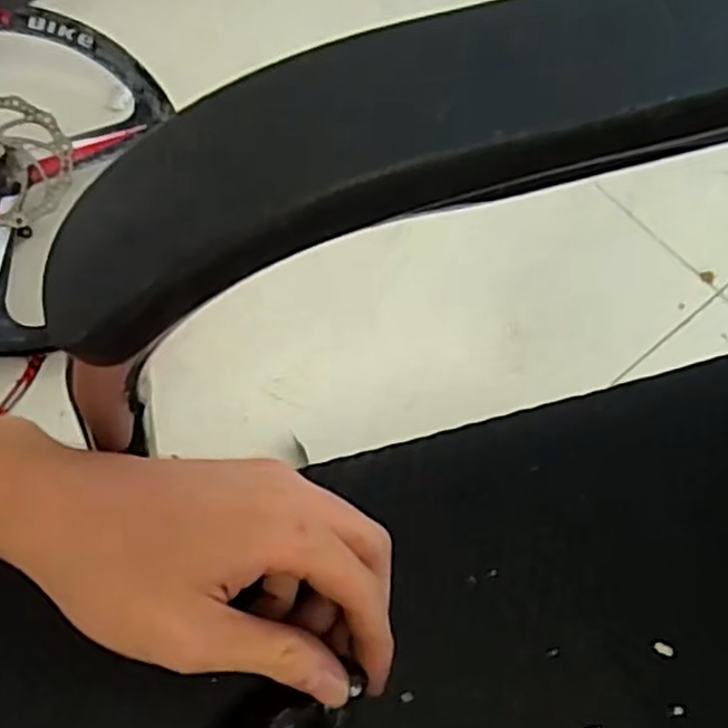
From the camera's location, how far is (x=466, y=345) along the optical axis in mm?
882

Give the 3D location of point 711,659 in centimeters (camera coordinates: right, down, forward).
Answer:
(14.9, 12.7, 32.5)

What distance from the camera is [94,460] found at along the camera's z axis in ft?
0.84

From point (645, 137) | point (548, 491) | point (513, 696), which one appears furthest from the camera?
point (548, 491)

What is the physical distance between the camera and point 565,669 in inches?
12.56

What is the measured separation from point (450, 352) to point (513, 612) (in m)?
0.57

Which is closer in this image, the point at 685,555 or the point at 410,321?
the point at 685,555

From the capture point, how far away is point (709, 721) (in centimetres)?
31.4

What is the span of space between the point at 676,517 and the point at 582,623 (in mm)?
67

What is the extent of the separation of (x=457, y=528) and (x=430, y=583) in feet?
0.09

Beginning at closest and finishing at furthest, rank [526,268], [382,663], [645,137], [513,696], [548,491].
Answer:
[645,137] → [382,663] → [513,696] → [548,491] → [526,268]

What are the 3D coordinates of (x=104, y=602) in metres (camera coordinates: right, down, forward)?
(-0.082, 0.076, 0.238)

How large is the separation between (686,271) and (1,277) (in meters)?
0.80

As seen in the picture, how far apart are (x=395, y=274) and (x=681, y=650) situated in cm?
58.5

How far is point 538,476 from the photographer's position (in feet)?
1.16

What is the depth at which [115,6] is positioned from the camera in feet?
3.94

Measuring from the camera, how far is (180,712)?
11.74 inches

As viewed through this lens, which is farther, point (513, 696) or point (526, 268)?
point (526, 268)

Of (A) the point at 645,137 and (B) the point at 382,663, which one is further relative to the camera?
(B) the point at 382,663

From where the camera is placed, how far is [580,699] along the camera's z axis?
314mm

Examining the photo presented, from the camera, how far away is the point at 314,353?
0.88 meters

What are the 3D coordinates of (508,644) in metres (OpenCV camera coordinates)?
(0.062, 0.121, 0.322)

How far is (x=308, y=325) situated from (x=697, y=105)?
69.7cm
